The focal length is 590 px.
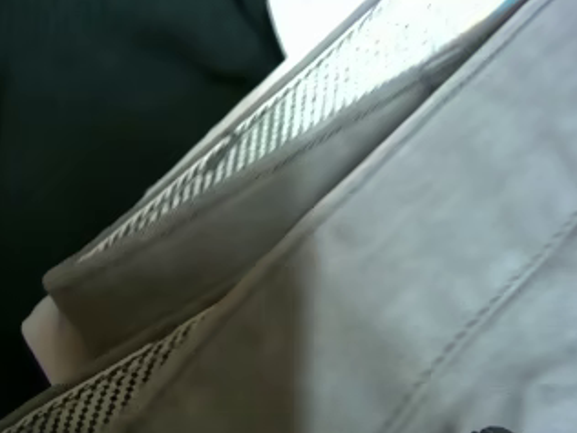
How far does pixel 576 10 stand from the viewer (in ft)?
0.43

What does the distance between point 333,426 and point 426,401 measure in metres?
0.02

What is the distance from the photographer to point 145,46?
0.426ft

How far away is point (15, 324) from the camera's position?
12.1cm

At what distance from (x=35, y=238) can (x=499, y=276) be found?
9.4 centimetres

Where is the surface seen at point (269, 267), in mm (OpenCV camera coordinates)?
(-3, 9, 100)

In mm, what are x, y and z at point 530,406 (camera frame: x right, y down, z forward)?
(47, 37, 123)

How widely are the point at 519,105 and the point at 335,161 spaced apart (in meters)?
0.04

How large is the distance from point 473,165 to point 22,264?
0.306 ft

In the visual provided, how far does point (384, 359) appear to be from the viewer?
0.11 meters

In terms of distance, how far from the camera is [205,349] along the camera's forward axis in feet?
0.30

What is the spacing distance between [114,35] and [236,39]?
0.03m

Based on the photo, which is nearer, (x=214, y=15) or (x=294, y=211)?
(x=294, y=211)

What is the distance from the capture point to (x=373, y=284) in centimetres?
10.8

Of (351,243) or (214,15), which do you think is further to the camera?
(214,15)

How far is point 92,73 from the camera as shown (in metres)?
0.12

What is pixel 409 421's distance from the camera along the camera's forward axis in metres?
0.11

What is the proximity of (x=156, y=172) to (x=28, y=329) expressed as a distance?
4.4 centimetres

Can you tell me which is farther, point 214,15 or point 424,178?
point 214,15

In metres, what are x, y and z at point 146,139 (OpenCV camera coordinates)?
(-0.032, -0.017, 0.130)

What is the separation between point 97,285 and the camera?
10.9cm
